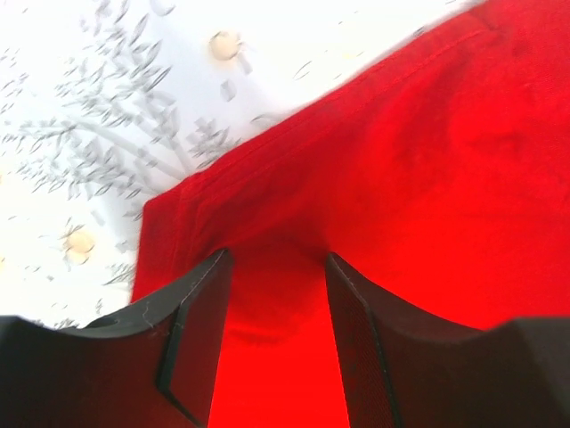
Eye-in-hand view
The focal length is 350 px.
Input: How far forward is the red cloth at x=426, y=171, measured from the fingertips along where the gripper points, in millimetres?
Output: 20 millimetres
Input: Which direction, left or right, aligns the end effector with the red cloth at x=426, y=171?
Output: Right
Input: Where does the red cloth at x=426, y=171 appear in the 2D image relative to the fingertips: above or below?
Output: Above
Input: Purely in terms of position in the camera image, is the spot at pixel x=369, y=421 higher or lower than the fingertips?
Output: Lower
